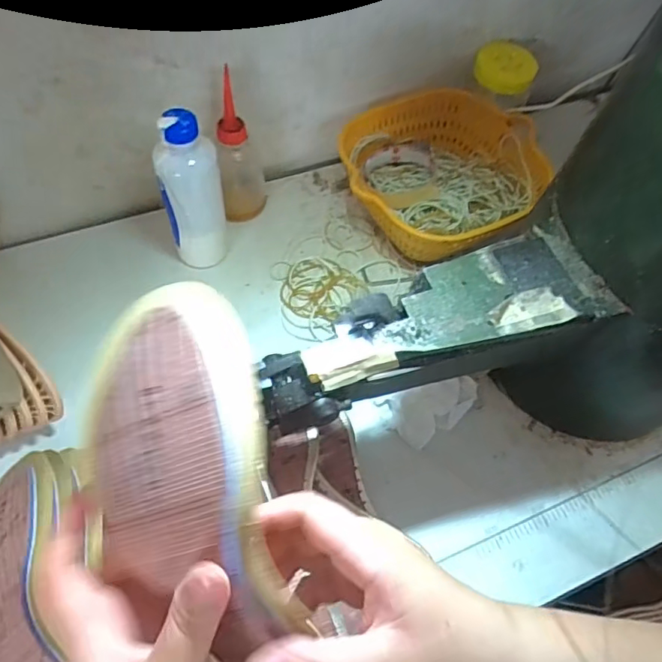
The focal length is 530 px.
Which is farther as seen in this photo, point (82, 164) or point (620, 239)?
point (82, 164)

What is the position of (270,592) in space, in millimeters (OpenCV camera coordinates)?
(-27, 118, 241)

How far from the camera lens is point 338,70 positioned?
0.586 meters

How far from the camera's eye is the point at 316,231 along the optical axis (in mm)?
611

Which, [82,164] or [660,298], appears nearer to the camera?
[660,298]

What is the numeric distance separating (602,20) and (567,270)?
441 millimetres

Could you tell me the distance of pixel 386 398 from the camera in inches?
20.25

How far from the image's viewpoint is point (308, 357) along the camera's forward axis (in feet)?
1.110

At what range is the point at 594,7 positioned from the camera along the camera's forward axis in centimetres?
62.7

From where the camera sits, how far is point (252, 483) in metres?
0.232

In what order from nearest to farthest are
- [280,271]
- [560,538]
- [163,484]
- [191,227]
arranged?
1. [163,484]
2. [560,538]
3. [191,227]
4. [280,271]

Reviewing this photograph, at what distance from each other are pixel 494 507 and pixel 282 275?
31.4 centimetres

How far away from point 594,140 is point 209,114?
358mm

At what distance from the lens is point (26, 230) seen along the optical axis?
56.4 cm

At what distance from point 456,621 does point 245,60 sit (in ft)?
1.693

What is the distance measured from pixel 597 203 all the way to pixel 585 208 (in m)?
0.013

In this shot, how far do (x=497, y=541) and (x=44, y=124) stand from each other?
559 millimetres

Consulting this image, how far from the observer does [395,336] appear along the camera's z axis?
349mm

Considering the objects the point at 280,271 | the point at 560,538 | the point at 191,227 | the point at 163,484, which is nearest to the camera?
the point at 163,484

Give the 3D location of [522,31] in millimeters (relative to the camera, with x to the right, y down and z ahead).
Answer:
(227, -355, 634)

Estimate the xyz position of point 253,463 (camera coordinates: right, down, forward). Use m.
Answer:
(-0.034, 0.058, 0.234)

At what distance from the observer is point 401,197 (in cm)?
55.5
